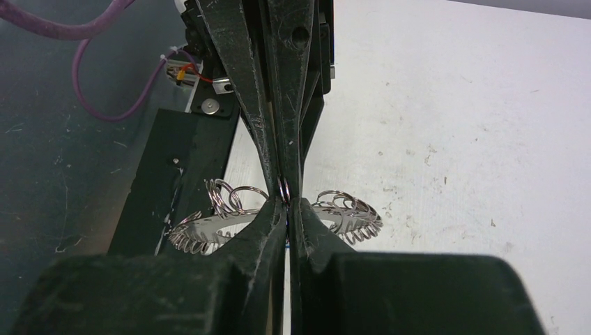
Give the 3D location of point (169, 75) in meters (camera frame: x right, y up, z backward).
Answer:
(-0.219, 0.161, -0.530)

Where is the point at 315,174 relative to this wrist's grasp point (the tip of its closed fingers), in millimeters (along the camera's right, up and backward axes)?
(38, 7, -330)

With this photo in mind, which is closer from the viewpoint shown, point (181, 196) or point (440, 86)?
point (181, 196)

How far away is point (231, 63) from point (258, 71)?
13 millimetres

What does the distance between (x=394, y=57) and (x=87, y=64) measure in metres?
0.560

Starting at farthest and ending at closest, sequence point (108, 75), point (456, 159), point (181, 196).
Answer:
1. point (108, 75)
2. point (456, 159)
3. point (181, 196)

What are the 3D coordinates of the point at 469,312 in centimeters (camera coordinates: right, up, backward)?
(1.8, -1.5, -3.0)

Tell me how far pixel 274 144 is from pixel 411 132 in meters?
0.420

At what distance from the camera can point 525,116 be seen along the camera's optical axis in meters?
0.524

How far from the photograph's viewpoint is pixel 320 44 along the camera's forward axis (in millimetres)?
168

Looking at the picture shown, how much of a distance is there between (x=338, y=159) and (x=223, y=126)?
0.197m

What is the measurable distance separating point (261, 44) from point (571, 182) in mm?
586

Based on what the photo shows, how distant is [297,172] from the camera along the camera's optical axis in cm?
14.8

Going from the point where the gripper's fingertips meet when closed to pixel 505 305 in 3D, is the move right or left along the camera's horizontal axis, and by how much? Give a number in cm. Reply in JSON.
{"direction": "right", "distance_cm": 2.5}

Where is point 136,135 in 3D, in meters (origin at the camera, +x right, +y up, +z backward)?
(-0.257, 0.052, -0.495)

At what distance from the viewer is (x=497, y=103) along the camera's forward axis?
1.745 ft

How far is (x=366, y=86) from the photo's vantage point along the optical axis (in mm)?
538

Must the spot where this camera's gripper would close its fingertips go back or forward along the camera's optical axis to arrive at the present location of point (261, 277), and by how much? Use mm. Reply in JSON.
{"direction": "back", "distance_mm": 85}

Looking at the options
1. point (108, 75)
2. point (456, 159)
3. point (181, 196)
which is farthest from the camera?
point (108, 75)

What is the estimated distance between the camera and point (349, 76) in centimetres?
54.5

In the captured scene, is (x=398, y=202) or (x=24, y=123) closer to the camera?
(x=398, y=202)

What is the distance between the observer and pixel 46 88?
20.51 inches

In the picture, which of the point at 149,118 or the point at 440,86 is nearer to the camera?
the point at 149,118

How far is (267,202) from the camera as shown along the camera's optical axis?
130 mm

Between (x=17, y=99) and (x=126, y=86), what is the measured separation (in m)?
0.184

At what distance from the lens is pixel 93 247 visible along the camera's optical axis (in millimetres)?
433

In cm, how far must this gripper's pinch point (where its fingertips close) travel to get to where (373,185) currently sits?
35.0
